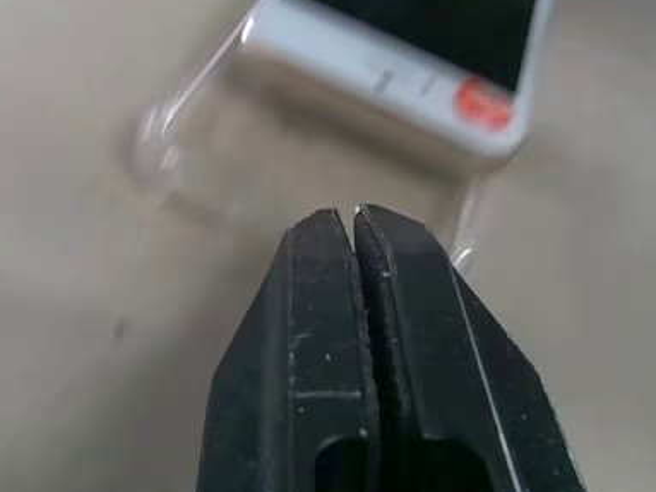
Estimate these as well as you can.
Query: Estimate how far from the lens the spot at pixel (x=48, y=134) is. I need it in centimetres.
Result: 10.7
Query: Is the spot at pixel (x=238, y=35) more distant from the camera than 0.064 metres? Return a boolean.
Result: true
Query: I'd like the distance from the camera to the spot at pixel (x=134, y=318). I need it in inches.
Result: 3.7
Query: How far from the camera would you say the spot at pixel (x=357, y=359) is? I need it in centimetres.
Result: 6.4
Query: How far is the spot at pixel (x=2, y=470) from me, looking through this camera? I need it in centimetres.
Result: 8.1
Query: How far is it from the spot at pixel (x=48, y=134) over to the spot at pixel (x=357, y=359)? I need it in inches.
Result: 2.8
